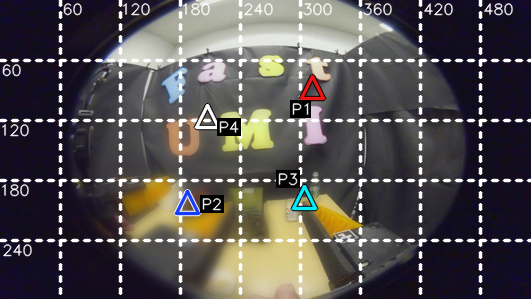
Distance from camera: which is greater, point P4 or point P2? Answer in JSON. {"result": "point P4"}
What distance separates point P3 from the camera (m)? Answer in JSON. {"result_m": 0.760}
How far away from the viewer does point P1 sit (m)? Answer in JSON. {"result_m": 0.838}
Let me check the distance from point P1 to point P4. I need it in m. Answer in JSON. {"result_m": 0.792}
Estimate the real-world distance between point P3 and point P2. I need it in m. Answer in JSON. {"result_m": 0.653}
